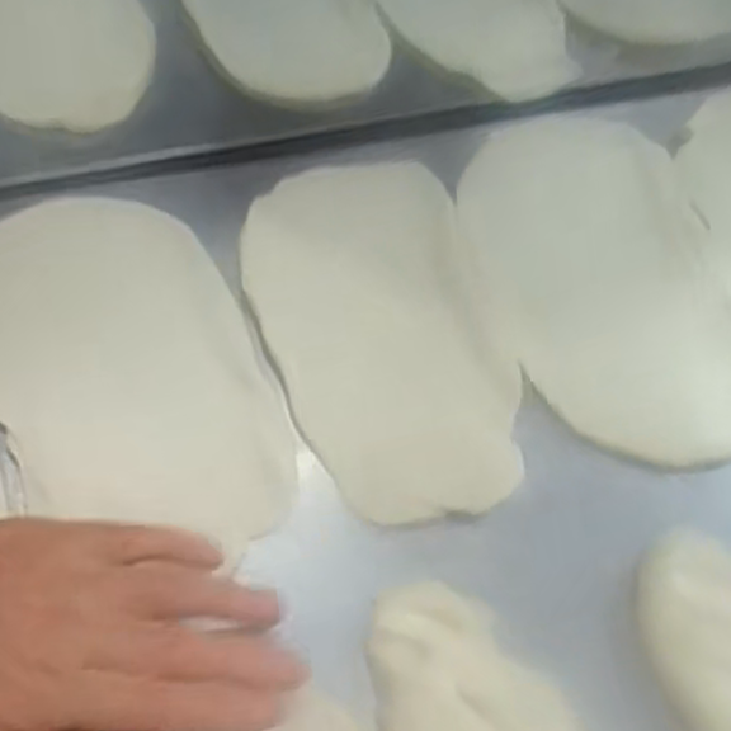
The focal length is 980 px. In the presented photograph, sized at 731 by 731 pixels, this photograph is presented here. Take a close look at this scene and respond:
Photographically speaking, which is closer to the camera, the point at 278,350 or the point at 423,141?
the point at 278,350

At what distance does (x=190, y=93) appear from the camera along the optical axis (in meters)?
0.510

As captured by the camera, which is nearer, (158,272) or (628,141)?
(158,272)

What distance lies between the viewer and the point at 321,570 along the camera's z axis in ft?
1.313

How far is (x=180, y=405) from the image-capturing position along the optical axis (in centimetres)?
41.9

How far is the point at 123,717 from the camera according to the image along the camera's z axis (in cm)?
31.4

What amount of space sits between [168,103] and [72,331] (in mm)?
149

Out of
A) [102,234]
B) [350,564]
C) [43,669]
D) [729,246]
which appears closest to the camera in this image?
[43,669]

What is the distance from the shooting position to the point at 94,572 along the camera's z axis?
331 mm

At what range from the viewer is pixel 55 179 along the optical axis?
475 mm

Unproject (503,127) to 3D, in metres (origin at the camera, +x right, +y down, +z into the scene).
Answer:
(0.069, -0.122, 0.535)

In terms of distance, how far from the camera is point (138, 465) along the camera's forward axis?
402 millimetres

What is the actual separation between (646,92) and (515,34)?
77 millimetres

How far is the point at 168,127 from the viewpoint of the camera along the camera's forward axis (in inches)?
19.45

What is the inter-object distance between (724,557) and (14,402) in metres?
0.296

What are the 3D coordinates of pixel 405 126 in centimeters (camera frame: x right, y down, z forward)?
(1.8, -12.2, 52.1)

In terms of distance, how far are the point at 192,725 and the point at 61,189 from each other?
0.276m

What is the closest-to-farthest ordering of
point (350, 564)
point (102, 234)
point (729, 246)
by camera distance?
point (350, 564), point (102, 234), point (729, 246)

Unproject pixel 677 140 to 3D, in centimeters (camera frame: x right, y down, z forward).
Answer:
(15.7, -11.4, 54.0)

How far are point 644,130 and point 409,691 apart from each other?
0.327 metres

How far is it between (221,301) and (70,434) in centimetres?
9.4

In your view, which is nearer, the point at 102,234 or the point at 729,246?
the point at 102,234

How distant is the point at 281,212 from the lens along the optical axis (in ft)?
1.557
